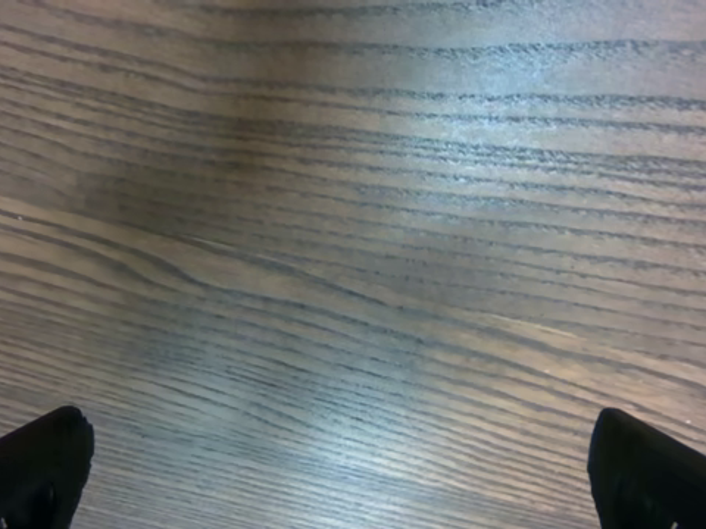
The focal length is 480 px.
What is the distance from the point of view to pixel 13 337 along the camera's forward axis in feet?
0.535

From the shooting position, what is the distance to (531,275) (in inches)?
6.19

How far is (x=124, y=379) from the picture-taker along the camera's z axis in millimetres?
168

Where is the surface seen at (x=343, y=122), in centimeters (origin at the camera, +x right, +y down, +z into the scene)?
(-0.3, -4.2, 14.3)

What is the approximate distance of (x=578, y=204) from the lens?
0.494ft

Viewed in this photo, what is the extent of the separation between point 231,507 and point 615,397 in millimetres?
149

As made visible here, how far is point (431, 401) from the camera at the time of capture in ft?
0.563

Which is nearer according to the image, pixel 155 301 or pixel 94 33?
pixel 94 33

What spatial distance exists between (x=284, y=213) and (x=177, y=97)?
47 millimetres

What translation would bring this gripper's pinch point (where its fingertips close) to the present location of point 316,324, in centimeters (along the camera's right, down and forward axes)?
(-0.8, -1.4, 6.7)

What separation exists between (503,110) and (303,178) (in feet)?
0.205

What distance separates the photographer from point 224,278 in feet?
0.515

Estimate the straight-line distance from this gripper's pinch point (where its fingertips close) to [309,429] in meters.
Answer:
0.085

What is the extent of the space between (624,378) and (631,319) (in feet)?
0.073

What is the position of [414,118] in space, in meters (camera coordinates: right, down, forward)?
(0.018, -0.043, 0.142)

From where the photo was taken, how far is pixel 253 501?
0.607 feet

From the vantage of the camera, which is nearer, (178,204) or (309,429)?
(178,204)

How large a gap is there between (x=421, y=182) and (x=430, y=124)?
18 mm

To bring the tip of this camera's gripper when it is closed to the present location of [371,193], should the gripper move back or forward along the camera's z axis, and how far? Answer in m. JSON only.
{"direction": "forward", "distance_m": 0.054}

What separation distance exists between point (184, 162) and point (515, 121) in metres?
0.101

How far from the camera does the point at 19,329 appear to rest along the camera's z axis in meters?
0.162

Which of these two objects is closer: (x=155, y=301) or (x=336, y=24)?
(x=336, y=24)

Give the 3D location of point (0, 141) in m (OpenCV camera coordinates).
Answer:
(-0.110, -0.038, 0.143)

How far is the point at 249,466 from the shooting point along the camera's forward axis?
7.08 inches

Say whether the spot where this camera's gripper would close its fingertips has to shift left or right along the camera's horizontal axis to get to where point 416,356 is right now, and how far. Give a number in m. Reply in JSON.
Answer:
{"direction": "right", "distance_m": 0.027}
